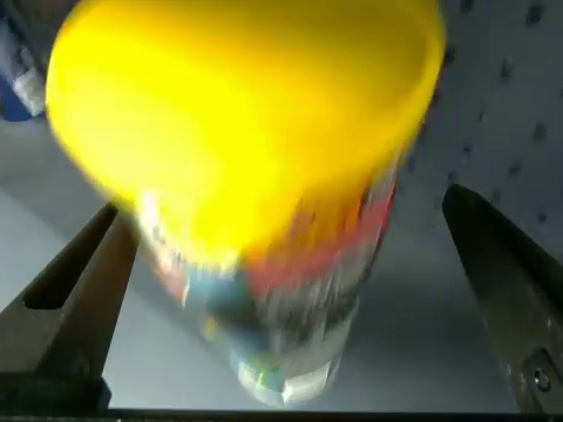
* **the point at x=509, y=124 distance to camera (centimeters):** 19.0
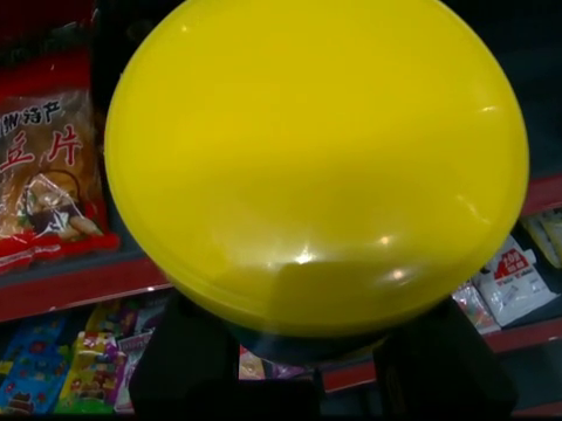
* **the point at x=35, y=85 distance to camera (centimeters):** 45.8
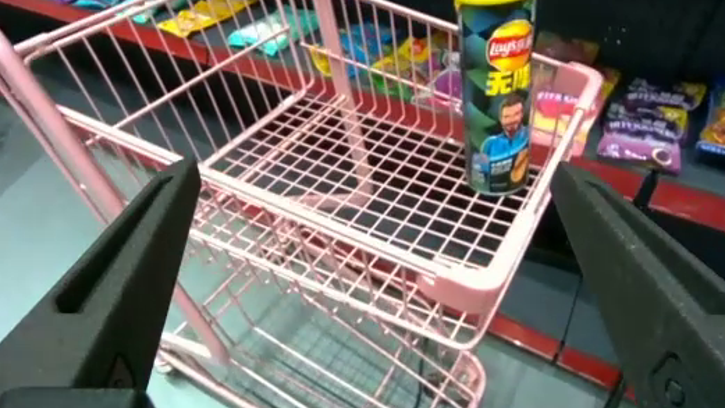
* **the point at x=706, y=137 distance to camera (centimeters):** 66.1
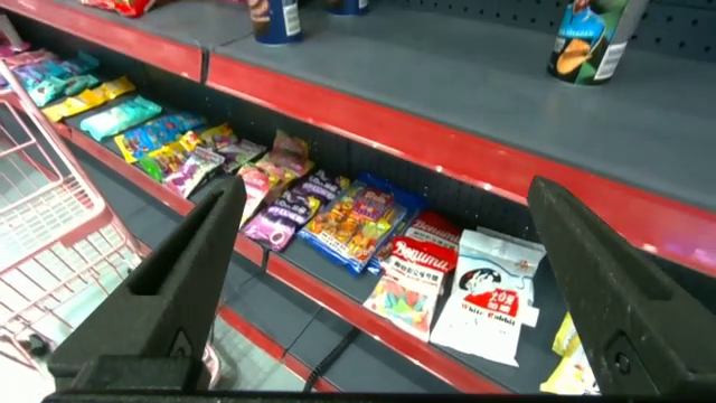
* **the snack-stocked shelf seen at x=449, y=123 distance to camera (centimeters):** 32.7
